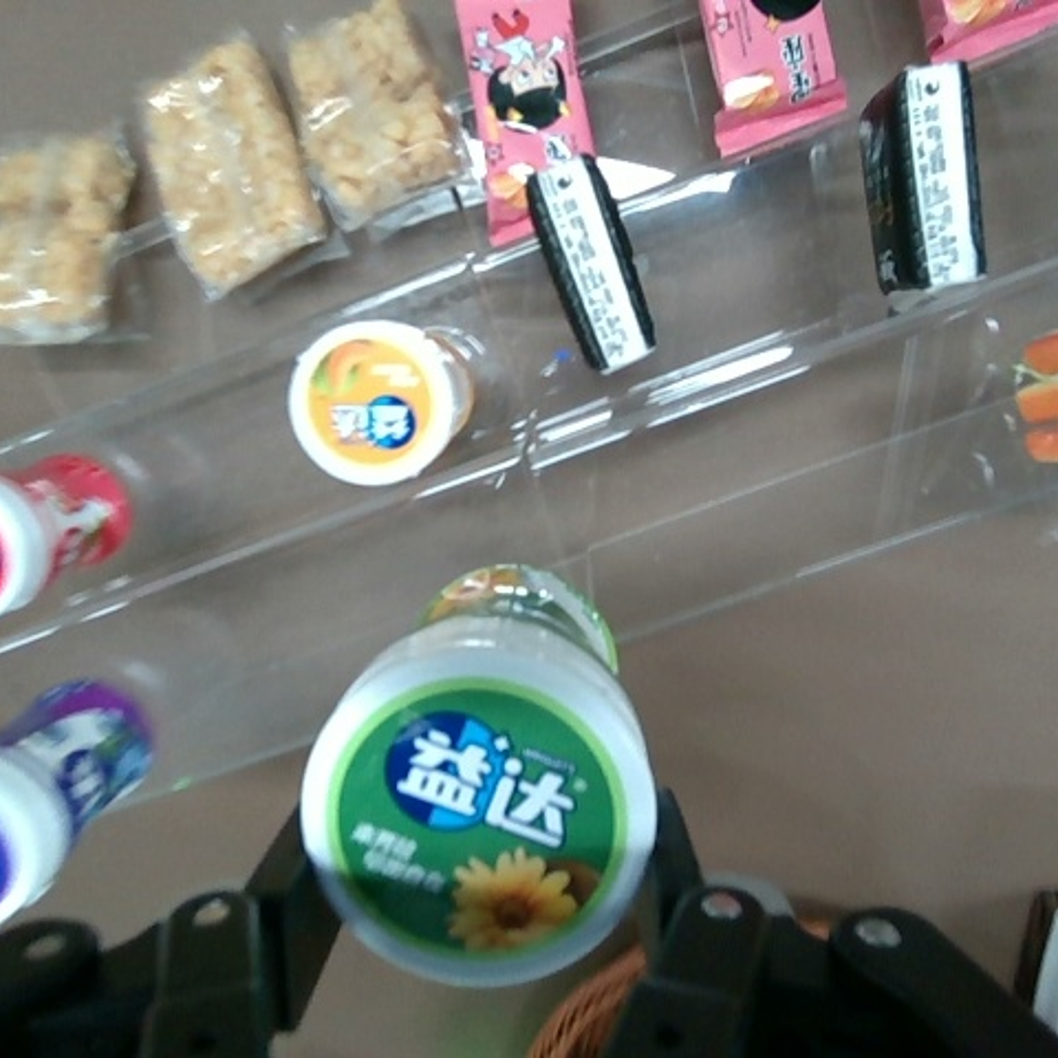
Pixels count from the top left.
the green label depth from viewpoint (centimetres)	12.6
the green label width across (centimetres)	4.4
